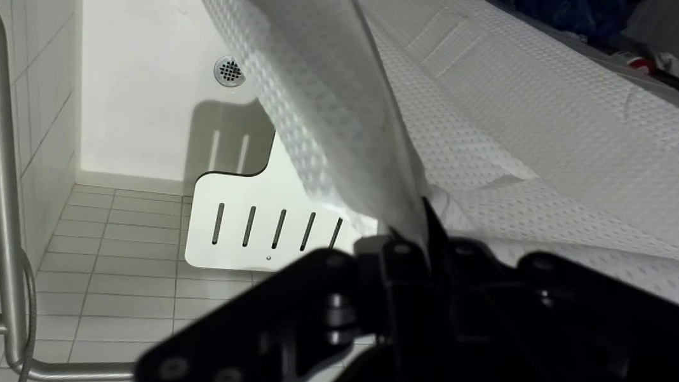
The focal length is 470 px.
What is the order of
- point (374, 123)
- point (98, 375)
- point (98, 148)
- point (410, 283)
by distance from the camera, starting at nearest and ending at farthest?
point (410, 283) < point (374, 123) < point (98, 375) < point (98, 148)

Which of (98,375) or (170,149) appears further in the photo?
(170,149)

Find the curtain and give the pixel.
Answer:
[537,101]

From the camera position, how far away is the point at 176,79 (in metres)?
1.550

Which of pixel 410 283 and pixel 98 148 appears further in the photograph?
pixel 98 148

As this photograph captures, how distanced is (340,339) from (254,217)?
1.239 m

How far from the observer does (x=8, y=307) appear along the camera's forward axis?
33.46 inches

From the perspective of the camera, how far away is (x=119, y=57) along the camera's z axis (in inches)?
57.45

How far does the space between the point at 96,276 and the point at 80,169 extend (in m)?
0.518

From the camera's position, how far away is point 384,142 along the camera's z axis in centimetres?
15.3

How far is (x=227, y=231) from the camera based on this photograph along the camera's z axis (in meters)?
1.343

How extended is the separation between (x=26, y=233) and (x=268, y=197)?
603 millimetres

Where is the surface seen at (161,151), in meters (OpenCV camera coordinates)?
(-0.650, -0.144, 1.677)

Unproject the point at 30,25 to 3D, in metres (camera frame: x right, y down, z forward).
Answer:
(-0.636, -0.340, 0.927)

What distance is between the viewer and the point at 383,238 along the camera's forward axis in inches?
5.63

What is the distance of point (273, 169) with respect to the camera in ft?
4.130

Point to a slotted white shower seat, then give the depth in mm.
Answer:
(259,229), 1364 mm

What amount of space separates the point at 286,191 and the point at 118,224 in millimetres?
613

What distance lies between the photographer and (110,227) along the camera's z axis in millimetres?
1474
